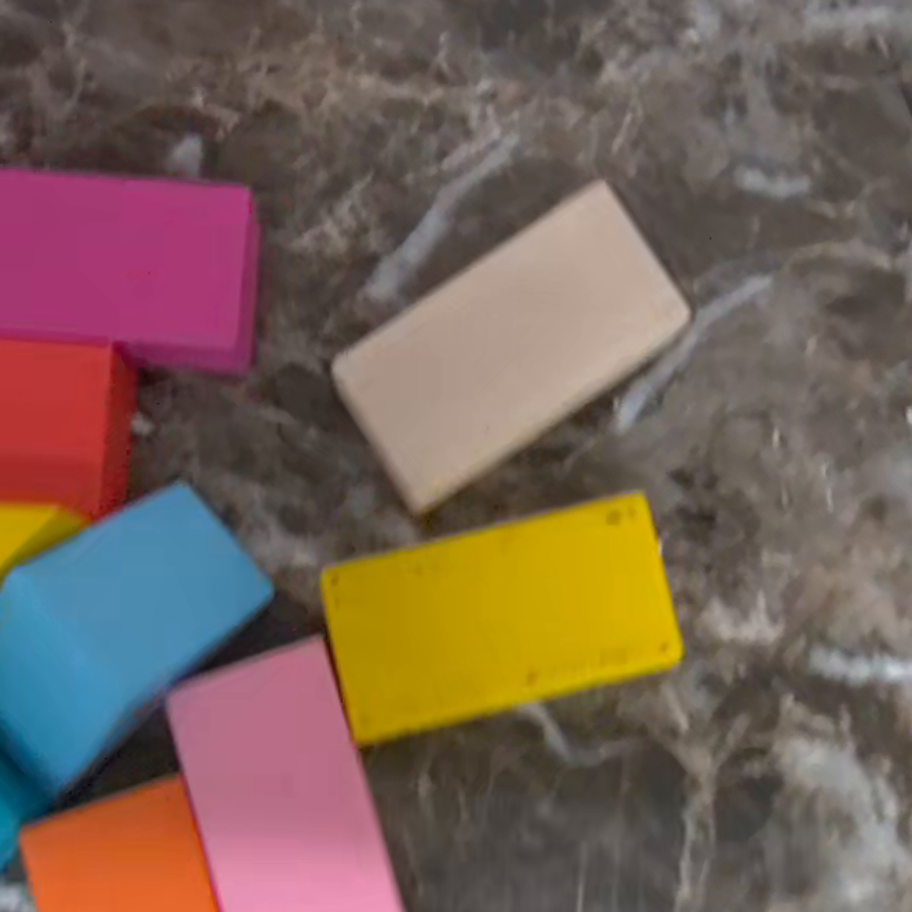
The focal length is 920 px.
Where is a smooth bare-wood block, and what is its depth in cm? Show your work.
Location: (497, 355)
Edges: (370, 442), (651, 253)
Size in pixels = sqrt((651 - 370)**2 + (442 - 253)**2) = 339 px
True size ~ 6.0 cm
Distance = focal length * true size / size in pixels = 920 * 6.0 / 339 = 16.3 cm
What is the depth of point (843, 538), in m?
0.18
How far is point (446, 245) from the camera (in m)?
0.18
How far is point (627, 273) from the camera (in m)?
0.17
